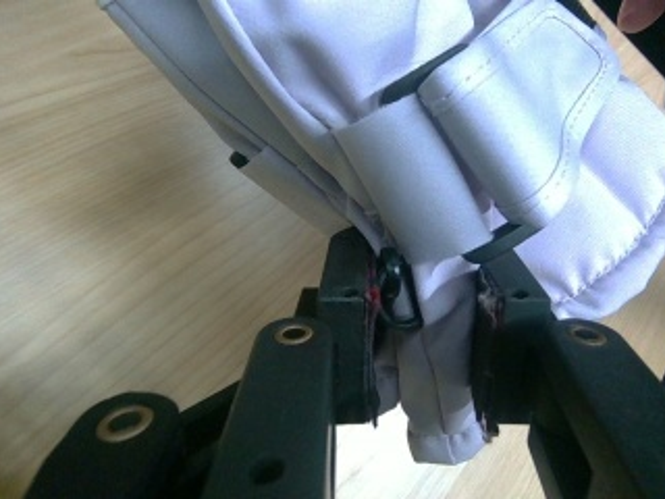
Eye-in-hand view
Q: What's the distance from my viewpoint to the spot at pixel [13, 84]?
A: Its depth is about 21.3 cm.
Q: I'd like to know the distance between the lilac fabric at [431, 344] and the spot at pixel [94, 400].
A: That's roughly 14.5 cm.
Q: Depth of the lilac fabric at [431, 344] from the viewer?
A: Looks like 9.0 cm.
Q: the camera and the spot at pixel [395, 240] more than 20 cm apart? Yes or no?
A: no
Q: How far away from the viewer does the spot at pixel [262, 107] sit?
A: Estimated at 8.6 cm.
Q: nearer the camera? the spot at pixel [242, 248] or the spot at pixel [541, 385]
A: The spot at pixel [541, 385], I think.
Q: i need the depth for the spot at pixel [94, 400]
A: Approximately 17.7 cm.
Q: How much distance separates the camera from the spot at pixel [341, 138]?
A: Maybe 7.6 cm.
